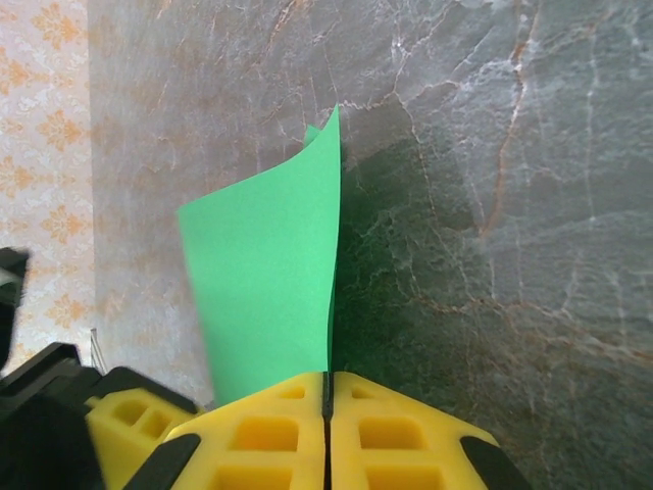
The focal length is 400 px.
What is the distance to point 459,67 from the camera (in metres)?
0.086

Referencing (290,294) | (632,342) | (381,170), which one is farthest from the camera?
(290,294)

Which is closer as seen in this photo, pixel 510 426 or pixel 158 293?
pixel 510 426

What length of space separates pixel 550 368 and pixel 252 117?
137 millimetres

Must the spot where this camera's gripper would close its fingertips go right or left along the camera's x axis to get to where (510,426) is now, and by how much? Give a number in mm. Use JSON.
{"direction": "right", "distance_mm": 36}

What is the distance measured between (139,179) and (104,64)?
0.199 metres

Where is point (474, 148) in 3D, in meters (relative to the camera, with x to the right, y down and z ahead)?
(0.030, -0.020, 0.084)

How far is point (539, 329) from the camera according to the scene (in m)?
0.075

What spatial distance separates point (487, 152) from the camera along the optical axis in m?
0.082

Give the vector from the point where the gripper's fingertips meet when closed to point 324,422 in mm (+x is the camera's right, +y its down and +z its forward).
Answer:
(-1, -4, -25)

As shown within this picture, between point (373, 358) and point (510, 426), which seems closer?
point (510, 426)

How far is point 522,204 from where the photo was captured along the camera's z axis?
7.6 cm

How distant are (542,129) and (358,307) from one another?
66 mm

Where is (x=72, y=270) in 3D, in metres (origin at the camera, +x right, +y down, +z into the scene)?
(-0.403, 0.044, 0.618)

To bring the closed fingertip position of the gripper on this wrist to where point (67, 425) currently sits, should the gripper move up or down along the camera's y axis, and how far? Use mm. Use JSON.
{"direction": "down", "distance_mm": 32}

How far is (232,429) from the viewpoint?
0.066 meters

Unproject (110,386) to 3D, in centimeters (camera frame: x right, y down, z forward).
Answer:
(-8.6, 5.7, 15.5)

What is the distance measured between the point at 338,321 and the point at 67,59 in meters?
0.640

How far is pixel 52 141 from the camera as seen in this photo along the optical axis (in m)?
0.570

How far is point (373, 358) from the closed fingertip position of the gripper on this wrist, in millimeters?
22

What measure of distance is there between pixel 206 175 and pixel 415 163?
0.141 m

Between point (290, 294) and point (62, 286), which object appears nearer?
point (290, 294)

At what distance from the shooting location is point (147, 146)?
301 mm

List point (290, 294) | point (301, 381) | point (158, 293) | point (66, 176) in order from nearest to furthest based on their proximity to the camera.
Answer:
point (301, 381) → point (290, 294) → point (158, 293) → point (66, 176)

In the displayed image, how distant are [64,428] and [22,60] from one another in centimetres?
58.9

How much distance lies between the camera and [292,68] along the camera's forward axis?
13.8cm

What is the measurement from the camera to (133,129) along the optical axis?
1.103 ft
